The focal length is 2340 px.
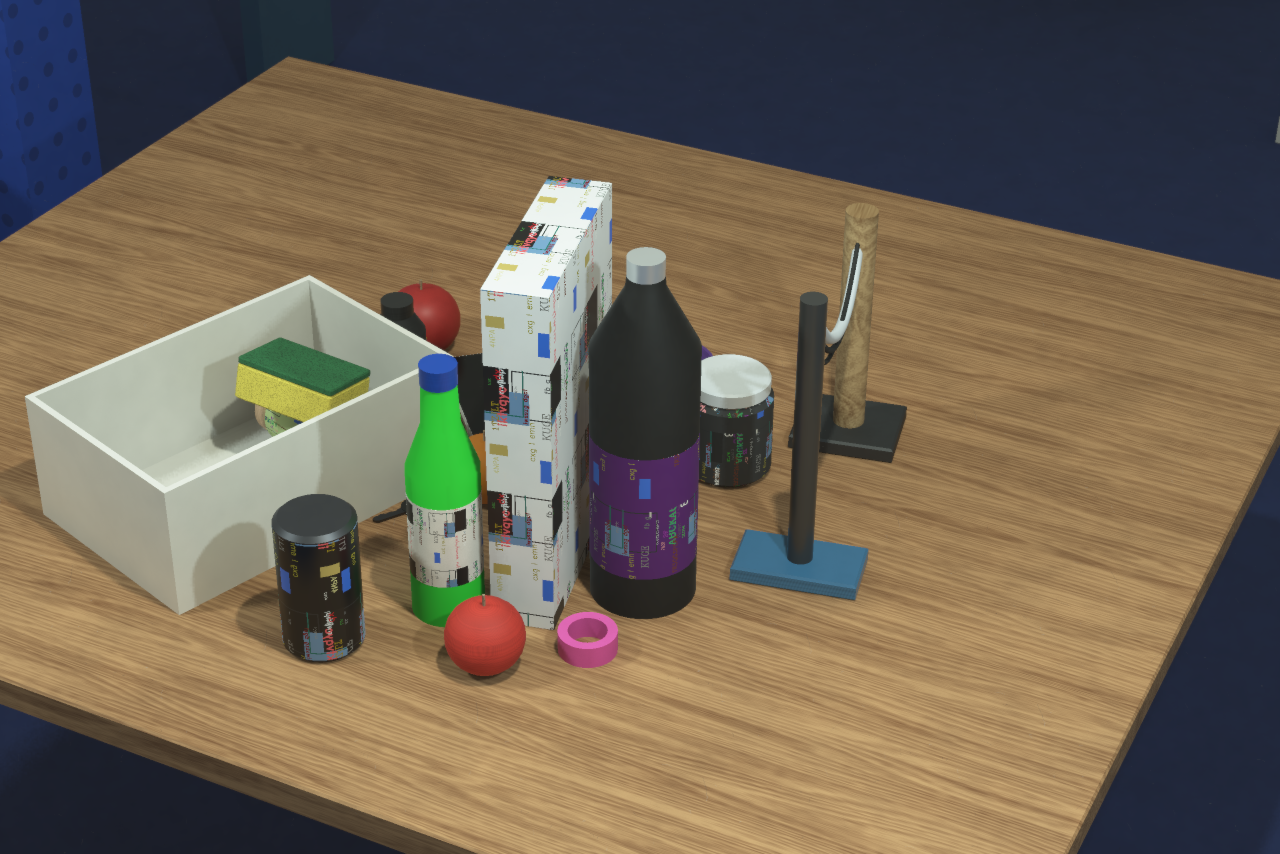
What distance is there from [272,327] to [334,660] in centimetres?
39.4

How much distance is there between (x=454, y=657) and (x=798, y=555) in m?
0.309

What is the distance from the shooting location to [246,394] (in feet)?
6.656

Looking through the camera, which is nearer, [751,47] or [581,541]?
[581,541]

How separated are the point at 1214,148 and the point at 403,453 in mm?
2398

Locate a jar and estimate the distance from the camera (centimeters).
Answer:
(735, 421), 201.7 centimeters

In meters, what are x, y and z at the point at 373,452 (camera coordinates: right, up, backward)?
(-0.227, -0.022, -1.989)

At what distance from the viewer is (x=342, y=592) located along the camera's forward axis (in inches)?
71.55

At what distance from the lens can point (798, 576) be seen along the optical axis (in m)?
1.926

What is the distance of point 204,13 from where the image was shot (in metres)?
4.499

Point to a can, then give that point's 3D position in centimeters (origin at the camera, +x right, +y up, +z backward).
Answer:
[319,577], at (-24.7, -11.6, -180.1)

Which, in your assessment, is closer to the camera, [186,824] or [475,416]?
[475,416]

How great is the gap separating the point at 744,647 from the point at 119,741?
49.4 cm

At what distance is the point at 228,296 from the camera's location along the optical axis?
7.680 feet

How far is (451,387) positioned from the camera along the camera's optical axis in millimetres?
1789

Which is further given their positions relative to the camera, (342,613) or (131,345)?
(131,345)

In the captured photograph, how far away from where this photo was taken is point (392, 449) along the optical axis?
200.5 centimetres

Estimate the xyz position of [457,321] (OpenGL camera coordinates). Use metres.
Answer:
(-0.174, 0.101, -2.227)

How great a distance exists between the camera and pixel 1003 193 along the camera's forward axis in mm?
3884
